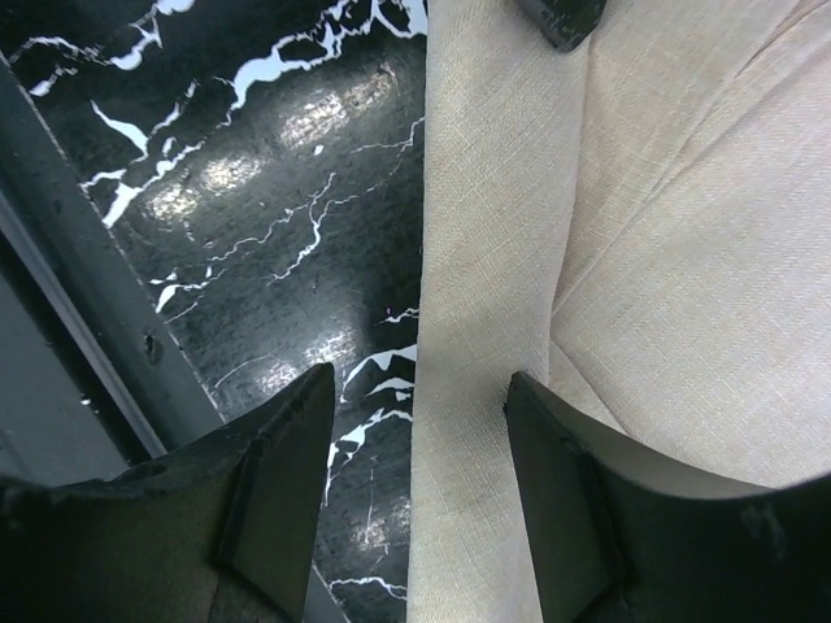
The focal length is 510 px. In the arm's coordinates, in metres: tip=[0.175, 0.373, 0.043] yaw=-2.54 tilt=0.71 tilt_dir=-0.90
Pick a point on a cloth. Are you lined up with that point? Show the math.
Cloth: pixel (627, 219)
Going straight down, the gripper lands at: (417, 372)
Gap right in the picture ≈ 0.068 m
Gap up in the picture ≈ 0.047 m
Picture right, in the arm's axes = (cos(yaw), sin(yaw)) = (cos(-2.54), sin(-2.54)) = (-0.824, -0.566)
Picture up, in the arm's axes = (-sin(yaw), cos(yaw)) = (0.566, -0.824)
Move = gap right · picture right + gap up · picture up = 0.068 · (-0.824, -0.566) + 0.047 · (0.566, -0.824) = (-0.029, -0.077) m
Goal = tip + move = (0.175, 0.373) + (-0.029, -0.077) = (0.146, 0.296) m
Distance to move = √((-0.029)² + (-0.077)²) = 0.082 m
Lined up (within 0.02 m)? 0.082 ≥ 0.02, so no
